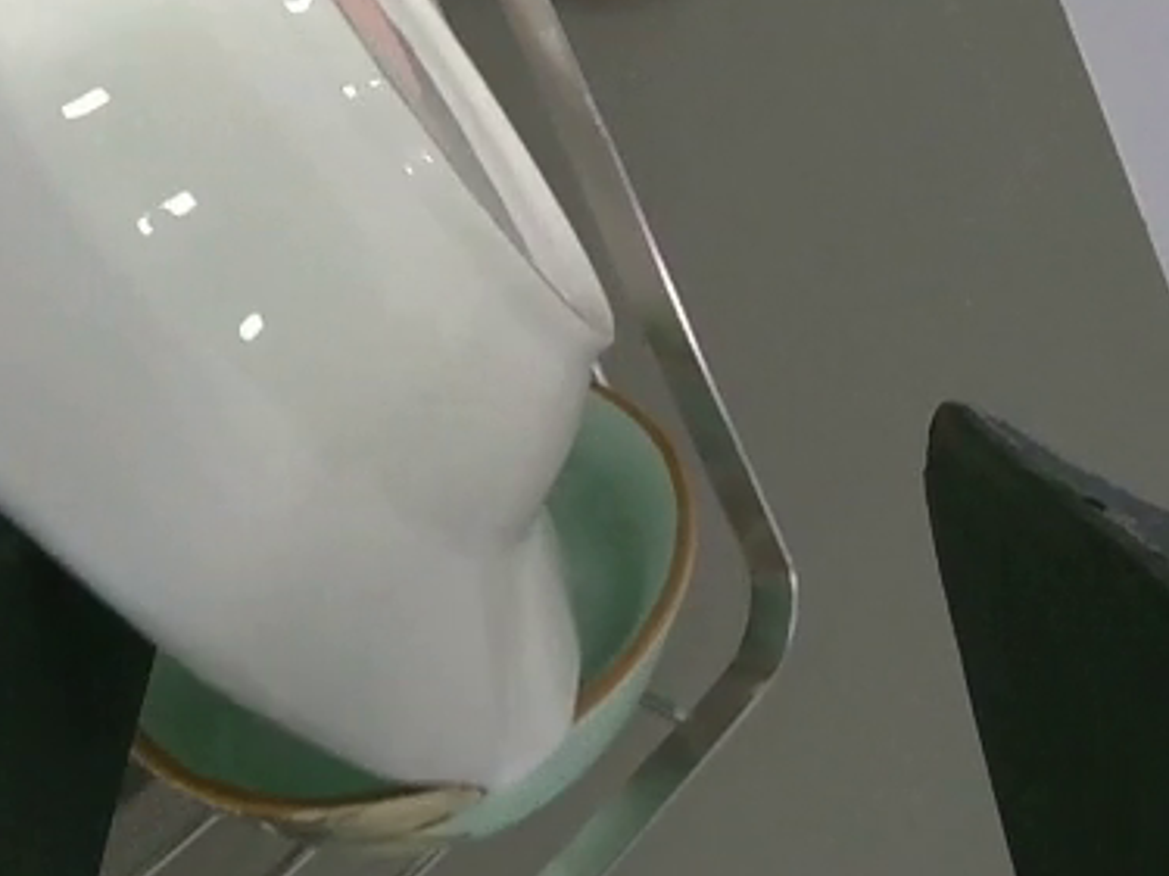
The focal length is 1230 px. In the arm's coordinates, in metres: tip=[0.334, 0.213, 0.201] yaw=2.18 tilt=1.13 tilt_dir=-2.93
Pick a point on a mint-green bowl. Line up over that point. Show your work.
Mint-green bowl: at (621, 503)
Going straight down, the gripper lands at: (75, 414)
Gap right in the picture ≈ 0.080 m
Gap up in the picture ≈ -0.017 m
Picture right, in the arm's axes = (cos(yaw), sin(yaw)) = (cos(2.18), sin(2.18)) = (-0.572, 0.820)
Picture up, in the arm's axes = (-sin(yaw), cos(yaw)) = (-0.820, -0.572)
Move = gap right × picture right + gap up × picture up = 0.080 × (-0.572, 0.820) + (-0.017) × (-0.820, -0.572) = (-0.032, 0.075) m
New position = tip + move = (0.334, 0.213) + (-0.032, 0.075) = (0.302, 0.288) m
Length of the move = √((-0.032)² + 0.075²) = 0.082 m
Already lined up (within 0.02 m)? 0.082 ≥ 0.02, so no
